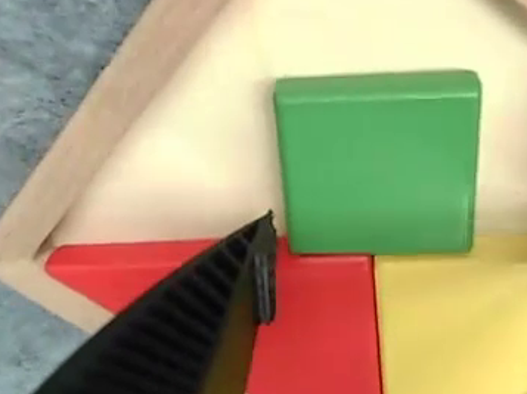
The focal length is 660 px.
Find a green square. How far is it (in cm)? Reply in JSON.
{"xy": [380, 145], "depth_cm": 12.1}
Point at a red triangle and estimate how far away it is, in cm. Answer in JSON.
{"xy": [315, 372], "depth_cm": 14.9}
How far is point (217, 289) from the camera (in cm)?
10.9
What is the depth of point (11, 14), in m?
0.125
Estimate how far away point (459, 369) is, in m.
0.146
